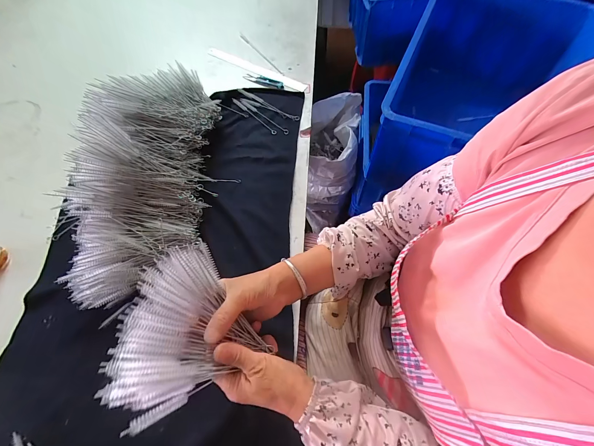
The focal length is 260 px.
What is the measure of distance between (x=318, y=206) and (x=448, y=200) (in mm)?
847

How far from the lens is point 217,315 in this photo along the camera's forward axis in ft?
0.91

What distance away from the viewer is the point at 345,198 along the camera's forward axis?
42.39 inches

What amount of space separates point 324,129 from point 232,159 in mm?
584

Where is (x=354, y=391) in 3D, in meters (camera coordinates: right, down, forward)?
(0.068, 0.197, 0.301)

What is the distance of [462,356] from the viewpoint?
205 millimetres

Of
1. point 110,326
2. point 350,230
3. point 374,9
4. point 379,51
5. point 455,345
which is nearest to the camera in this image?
point 455,345

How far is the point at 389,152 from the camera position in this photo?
645 mm

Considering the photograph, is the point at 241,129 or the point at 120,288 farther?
the point at 241,129

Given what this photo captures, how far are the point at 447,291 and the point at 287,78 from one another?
0.68m

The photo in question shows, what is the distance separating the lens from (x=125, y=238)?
15.99 inches

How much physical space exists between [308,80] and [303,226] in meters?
0.46

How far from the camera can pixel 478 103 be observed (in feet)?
2.63

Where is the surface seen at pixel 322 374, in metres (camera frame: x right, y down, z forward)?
(0.041, 0.242, 0.414)

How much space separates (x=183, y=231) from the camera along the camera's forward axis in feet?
1.47

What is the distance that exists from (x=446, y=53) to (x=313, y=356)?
873 millimetres

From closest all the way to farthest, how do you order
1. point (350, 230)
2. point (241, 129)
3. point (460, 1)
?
point (350, 230) → point (241, 129) → point (460, 1)

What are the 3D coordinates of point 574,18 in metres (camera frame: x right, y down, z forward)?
(0.774, -0.570, 0.720)

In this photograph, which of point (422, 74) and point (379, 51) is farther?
point (379, 51)

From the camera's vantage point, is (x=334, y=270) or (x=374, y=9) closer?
(x=334, y=270)

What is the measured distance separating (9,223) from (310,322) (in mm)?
635

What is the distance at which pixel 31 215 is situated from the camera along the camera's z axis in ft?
1.70

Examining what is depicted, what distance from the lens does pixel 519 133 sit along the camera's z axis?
8.12 inches
